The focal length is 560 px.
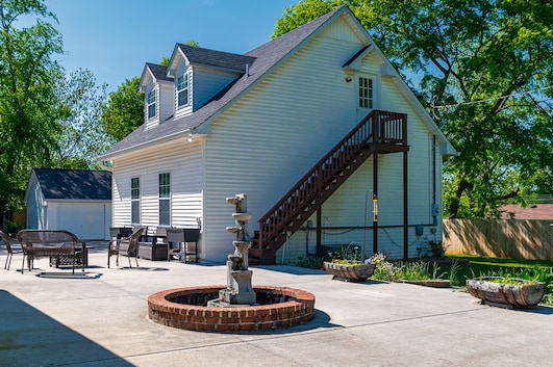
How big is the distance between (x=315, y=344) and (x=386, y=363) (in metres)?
0.98

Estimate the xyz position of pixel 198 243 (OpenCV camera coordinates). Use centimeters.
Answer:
(-233, 180, 1658)

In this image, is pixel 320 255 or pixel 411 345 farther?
pixel 320 255

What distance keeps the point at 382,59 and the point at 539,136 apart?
34.1 ft

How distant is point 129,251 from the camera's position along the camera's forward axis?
1468 centimetres

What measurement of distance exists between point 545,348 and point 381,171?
47.6 feet

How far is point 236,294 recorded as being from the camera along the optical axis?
7911mm

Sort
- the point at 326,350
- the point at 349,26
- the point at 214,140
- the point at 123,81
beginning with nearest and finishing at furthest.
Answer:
the point at 326,350 < the point at 214,140 < the point at 349,26 < the point at 123,81

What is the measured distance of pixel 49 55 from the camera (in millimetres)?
37994

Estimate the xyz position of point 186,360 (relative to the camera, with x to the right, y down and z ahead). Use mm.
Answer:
(-887, 1752, 5485)

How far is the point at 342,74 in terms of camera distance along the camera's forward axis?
1966 cm

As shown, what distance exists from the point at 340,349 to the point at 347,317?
6.12 ft

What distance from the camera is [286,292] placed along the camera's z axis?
8475mm

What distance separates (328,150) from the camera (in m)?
19.3

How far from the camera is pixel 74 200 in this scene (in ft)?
101

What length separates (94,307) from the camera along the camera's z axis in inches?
329

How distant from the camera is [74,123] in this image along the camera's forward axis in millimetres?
48581

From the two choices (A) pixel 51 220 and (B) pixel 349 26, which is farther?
(A) pixel 51 220

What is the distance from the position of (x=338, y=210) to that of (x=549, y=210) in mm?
27746

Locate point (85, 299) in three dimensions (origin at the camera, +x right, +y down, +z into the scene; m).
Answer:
(-3.11, 1.90, 9.02)

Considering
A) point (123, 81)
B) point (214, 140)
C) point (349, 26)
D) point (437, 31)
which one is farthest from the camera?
point (123, 81)

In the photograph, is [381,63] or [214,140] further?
[381,63]

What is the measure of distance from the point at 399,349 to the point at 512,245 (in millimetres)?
22054
